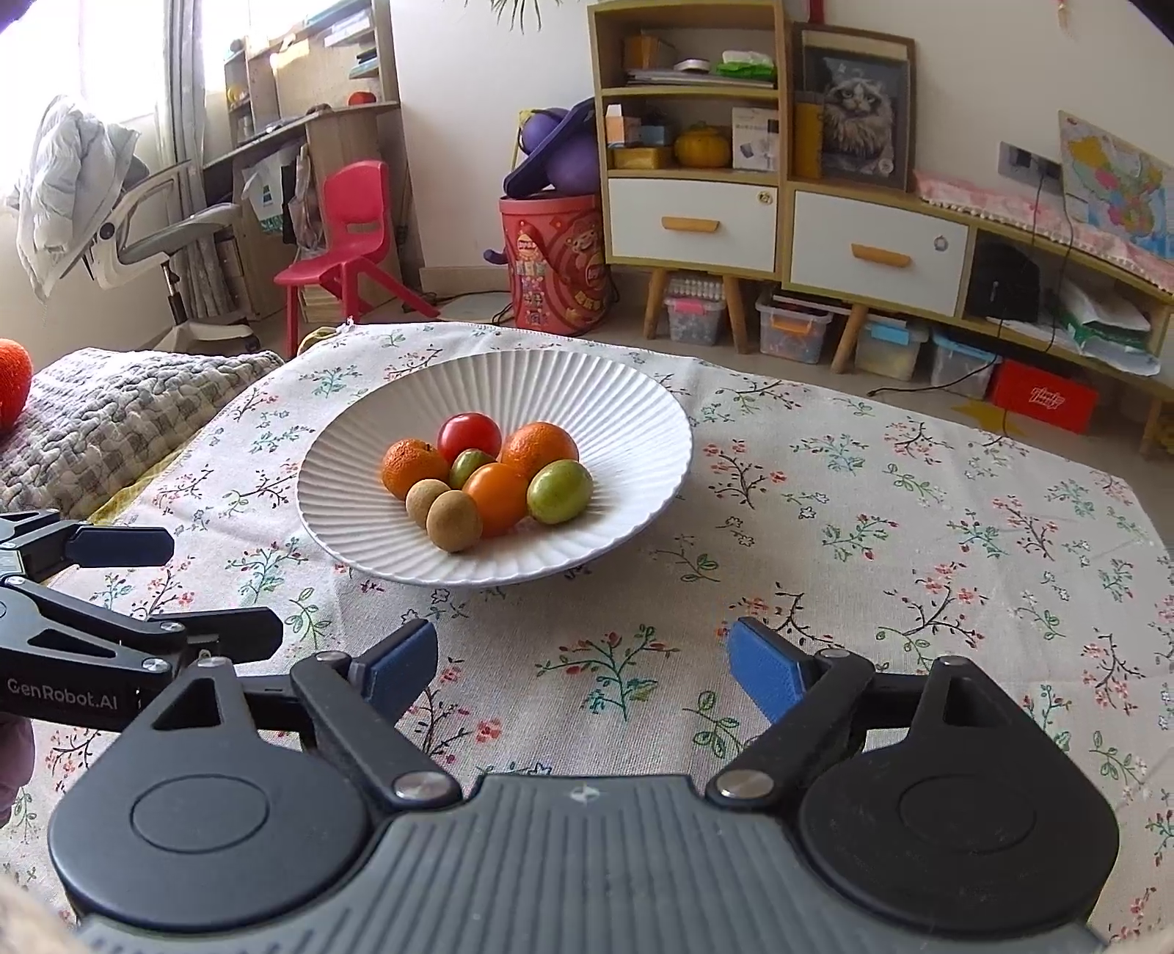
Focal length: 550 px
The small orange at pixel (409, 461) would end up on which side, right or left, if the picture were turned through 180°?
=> right
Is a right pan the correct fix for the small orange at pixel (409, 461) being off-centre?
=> no
